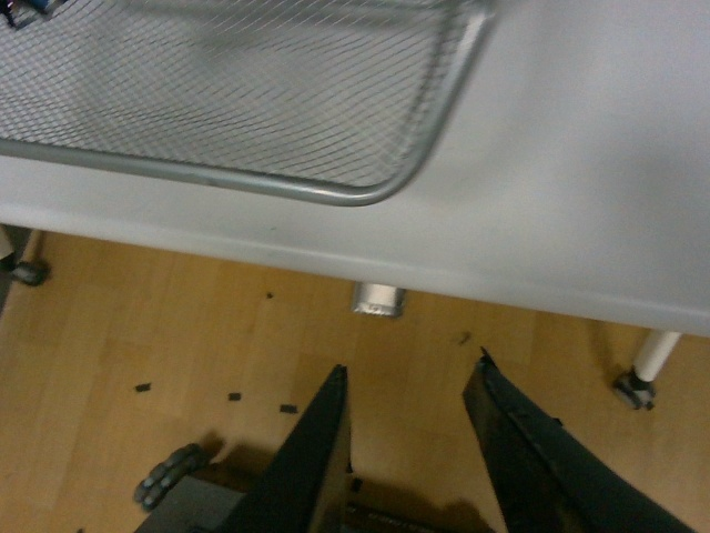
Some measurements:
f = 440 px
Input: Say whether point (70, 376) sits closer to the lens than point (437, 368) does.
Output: no
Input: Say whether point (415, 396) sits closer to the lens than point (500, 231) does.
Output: no
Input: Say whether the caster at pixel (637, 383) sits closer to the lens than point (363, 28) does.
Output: no
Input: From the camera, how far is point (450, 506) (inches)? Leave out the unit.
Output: 35
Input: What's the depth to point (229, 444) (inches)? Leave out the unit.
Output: 39
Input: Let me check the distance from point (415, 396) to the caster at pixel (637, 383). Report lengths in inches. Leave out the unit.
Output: 17
